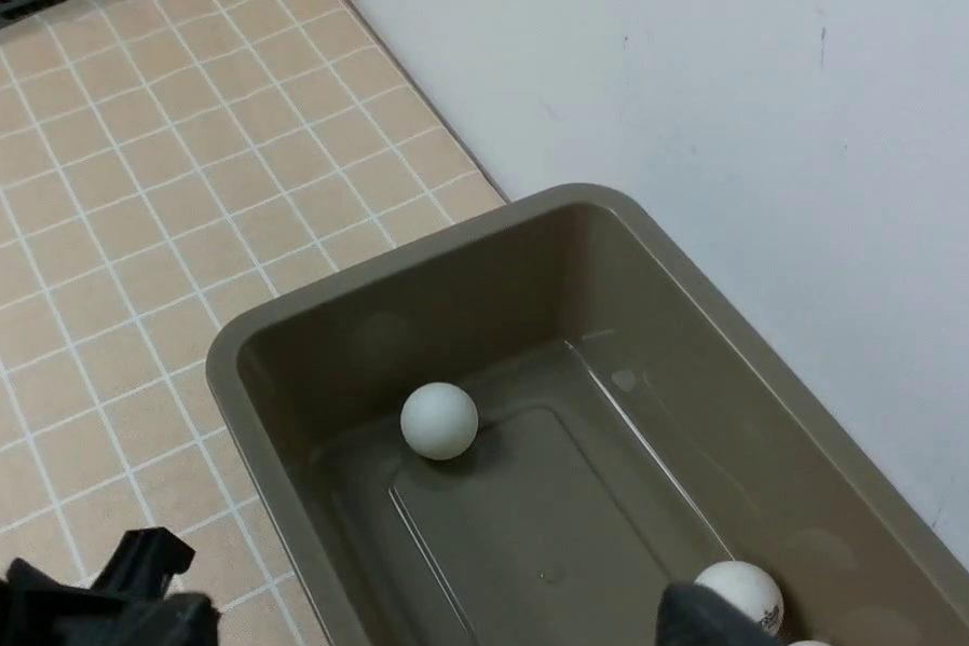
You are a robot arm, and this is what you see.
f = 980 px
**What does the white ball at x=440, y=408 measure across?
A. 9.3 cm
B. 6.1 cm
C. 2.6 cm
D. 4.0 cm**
D. 4.0 cm

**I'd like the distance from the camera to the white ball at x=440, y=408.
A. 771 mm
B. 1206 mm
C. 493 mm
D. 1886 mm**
C. 493 mm

